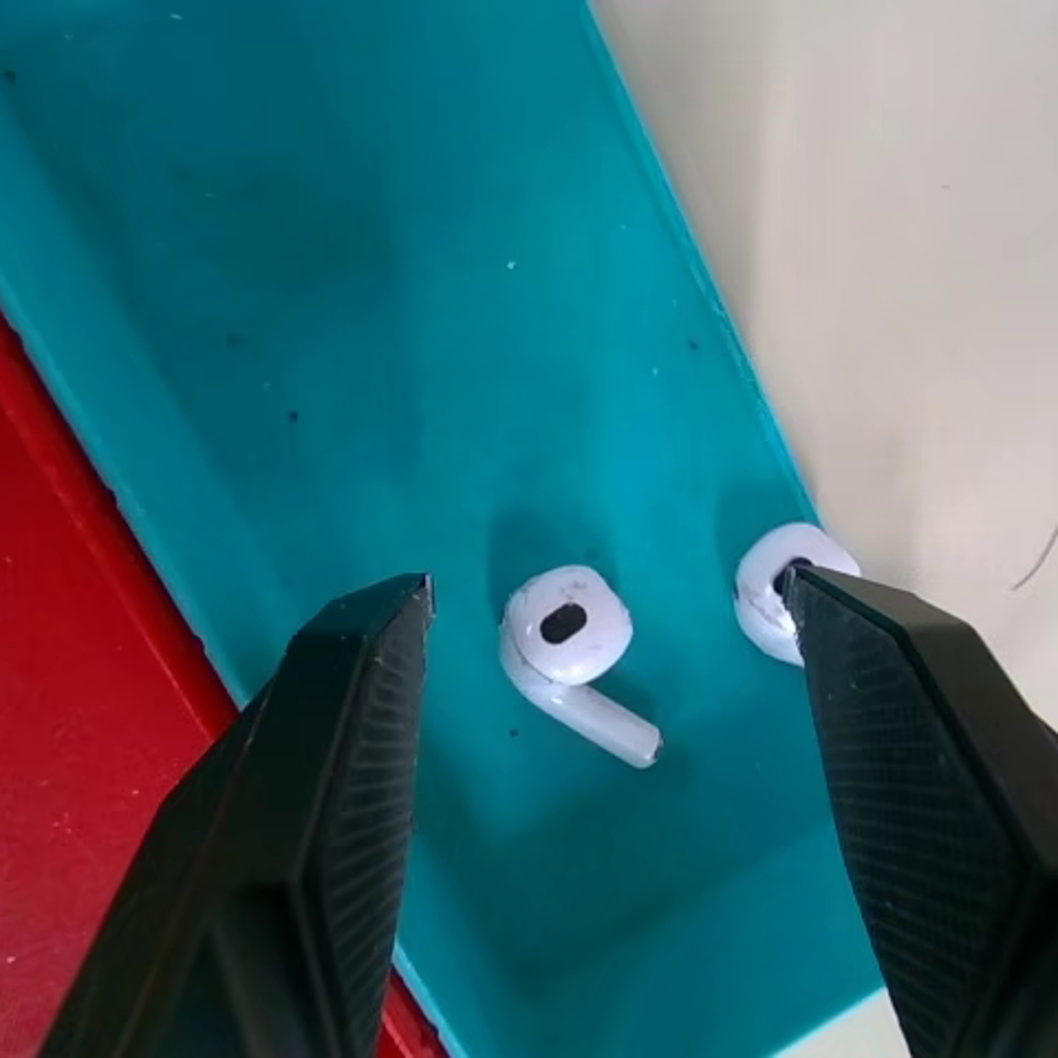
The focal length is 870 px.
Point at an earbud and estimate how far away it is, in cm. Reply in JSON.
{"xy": [567, 629], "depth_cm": 13.9}
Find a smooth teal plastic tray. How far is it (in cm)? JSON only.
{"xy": [347, 274], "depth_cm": 13.6}
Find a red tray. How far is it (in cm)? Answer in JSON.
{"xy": [47, 693], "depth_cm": 13.3}
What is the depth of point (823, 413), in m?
0.15
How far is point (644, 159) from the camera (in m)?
0.14
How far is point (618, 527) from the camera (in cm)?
15.2
